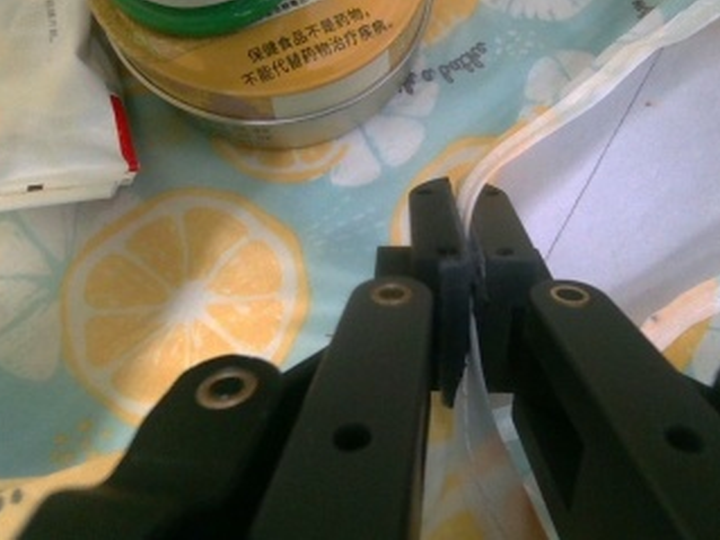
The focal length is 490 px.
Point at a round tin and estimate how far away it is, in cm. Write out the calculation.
Pixel: (281, 82)
Edges: (132, 72), (407, 72)
Span in the image = 407 - 132 = 275 px
Actual span ≈ 5.7 cm
Distance from the camera = focal length · actual span / span in the image = 490 · 5.7 / 275 = 10.2 cm
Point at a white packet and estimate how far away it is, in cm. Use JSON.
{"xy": [62, 161], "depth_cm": 10.1}
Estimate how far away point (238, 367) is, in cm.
4.5
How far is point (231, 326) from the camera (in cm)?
10.2
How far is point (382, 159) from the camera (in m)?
0.113
